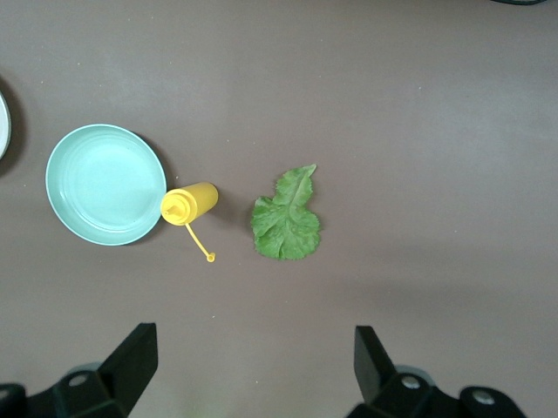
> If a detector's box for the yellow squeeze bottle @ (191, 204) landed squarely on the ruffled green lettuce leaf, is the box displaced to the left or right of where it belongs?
Right.
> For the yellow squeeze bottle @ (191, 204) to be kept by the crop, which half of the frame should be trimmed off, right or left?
Right.
